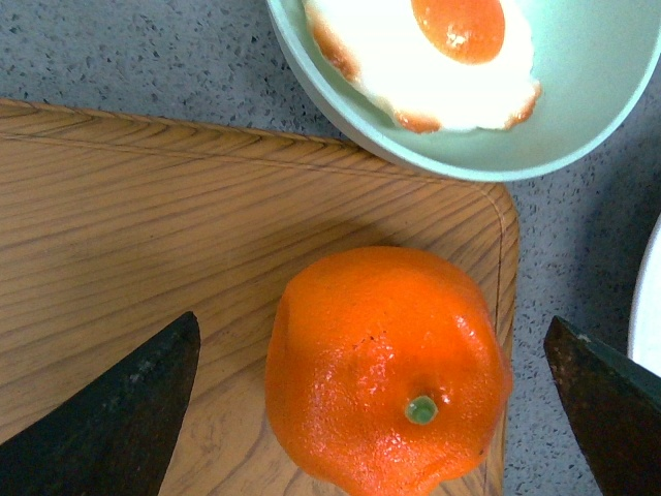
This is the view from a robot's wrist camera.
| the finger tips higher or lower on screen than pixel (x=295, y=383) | higher |
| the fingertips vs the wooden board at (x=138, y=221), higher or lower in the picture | lower |
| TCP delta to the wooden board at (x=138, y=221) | 7.3 cm left; 0.8 cm up; 4.4 cm forward |
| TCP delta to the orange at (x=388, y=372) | 0.4 cm right; 0.6 cm down; 0.9 cm back |
